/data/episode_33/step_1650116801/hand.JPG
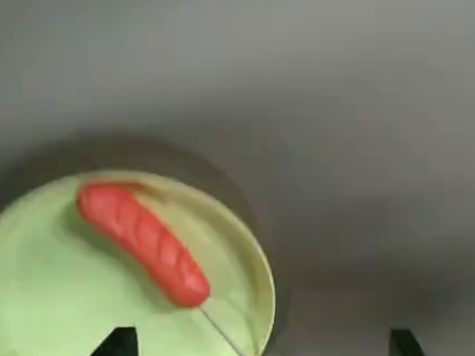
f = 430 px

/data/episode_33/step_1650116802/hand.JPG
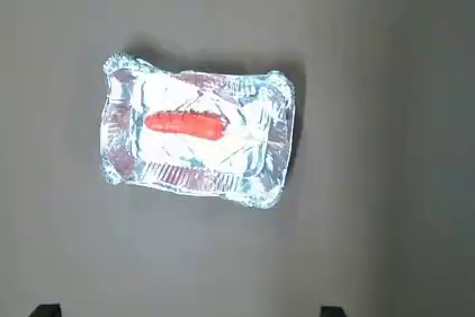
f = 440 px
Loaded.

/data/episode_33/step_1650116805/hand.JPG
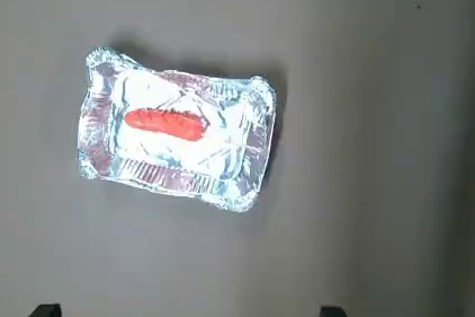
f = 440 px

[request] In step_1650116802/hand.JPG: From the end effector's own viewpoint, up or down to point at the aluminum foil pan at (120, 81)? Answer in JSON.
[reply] {"result": "up"}
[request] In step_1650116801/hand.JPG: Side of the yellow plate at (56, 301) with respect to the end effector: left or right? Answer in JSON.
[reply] {"result": "left"}
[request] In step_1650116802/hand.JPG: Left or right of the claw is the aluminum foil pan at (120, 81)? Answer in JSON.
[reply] {"result": "left"}
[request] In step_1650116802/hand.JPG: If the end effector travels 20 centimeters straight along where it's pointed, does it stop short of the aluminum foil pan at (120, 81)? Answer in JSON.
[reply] {"result": true}
